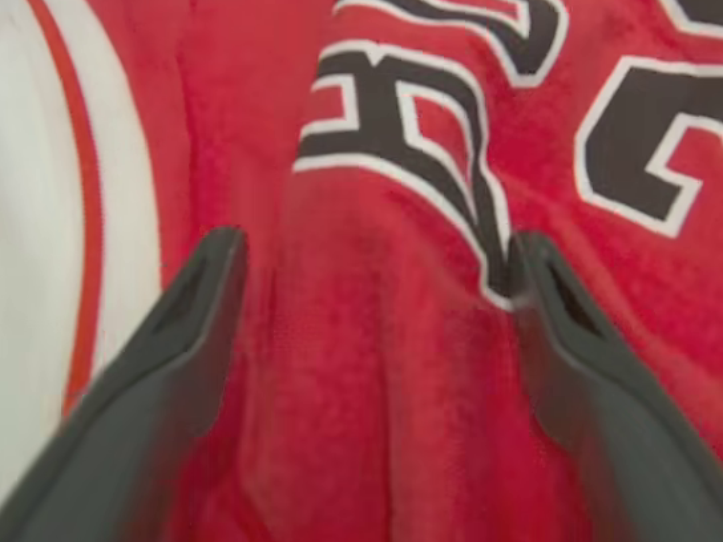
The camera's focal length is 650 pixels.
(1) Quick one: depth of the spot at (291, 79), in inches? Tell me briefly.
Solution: The spot at (291, 79) sits 5.3 inches from the camera.
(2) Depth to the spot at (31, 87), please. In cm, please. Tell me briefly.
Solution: The z-distance from the camera to the spot at (31, 87) is 13.0 centimeters.
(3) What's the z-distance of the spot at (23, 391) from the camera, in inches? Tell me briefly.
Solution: The camera is separated from the spot at (23, 391) by 4.1 inches.
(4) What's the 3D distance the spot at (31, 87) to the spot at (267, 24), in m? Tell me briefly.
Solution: The distance from the spot at (31, 87) to the spot at (267, 24) is 0.052 meters.
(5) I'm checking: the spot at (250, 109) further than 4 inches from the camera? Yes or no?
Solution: Yes
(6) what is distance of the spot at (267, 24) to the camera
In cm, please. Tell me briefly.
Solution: Along the camera's viewing axis, the spot at (267, 24) is 14.2 centimeters out.
